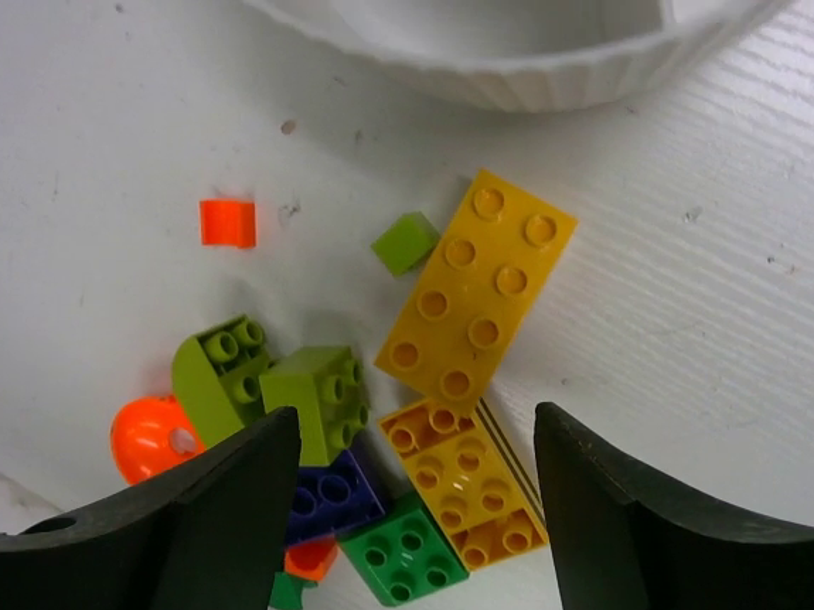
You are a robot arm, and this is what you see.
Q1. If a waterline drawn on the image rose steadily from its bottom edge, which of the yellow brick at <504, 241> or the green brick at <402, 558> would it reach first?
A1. The green brick

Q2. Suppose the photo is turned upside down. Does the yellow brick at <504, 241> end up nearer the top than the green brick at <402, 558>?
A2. No

